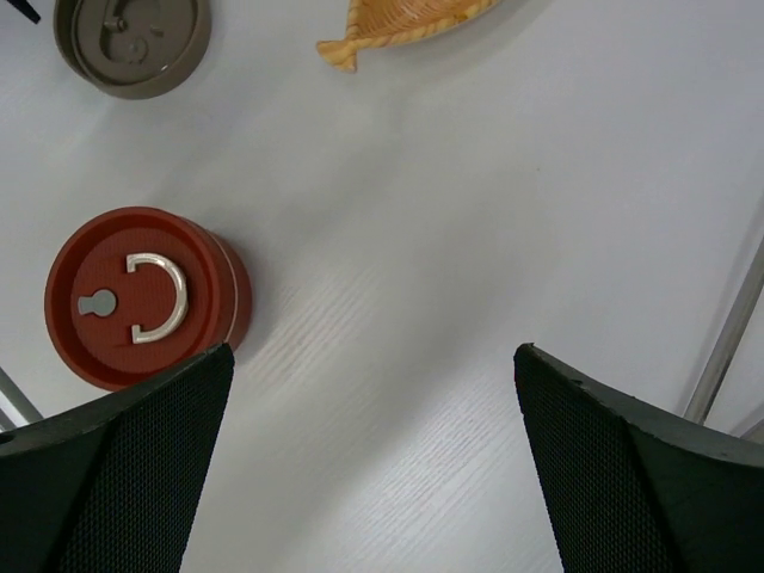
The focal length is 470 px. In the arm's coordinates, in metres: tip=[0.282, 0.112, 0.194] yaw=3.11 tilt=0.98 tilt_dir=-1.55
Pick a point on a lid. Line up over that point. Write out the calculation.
Lid: at (134, 283)
Going straight down, the gripper lands at: (392, 346)
Offset right in the image: about -0.155 m
Offset up in the image: about 0.037 m
Image right, in the arm's axes = (cos(yaw), sin(yaw)) = (cos(3.11), sin(3.11)) = (-1.000, 0.032)
Image up, in the arm's axes = (-sin(yaw), cos(yaw)) = (-0.032, -1.000)
Move = offset right * image right + offset up * image up = -0.155 * (-1.000, 0.032) + 0.037 * (-0.032, -1.000) = (0.154, -0.042) m
New position = tip + move = (0.282, 0.112) + (0.154, -0.042) = (0.436, 0.070) m
Length of the move = sqrt(0.154^2 + (-0.042)^2) = 0.160 m
Lined up before moving (within 0.02 m)? 0.160 >= 0.02, so no
